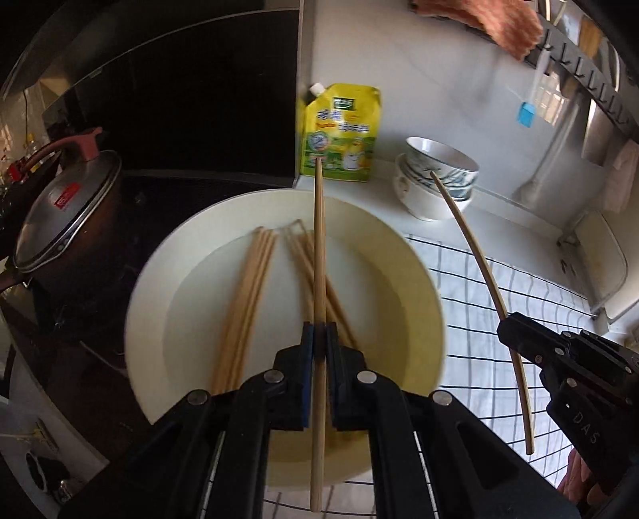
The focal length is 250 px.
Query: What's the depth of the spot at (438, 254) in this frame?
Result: 32.1 centimeters.
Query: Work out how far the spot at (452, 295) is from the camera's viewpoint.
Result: 29.8 centimeters.
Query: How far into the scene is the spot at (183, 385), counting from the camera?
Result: 19.1 centimeters.
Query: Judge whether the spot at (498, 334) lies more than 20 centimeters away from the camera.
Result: Nope.
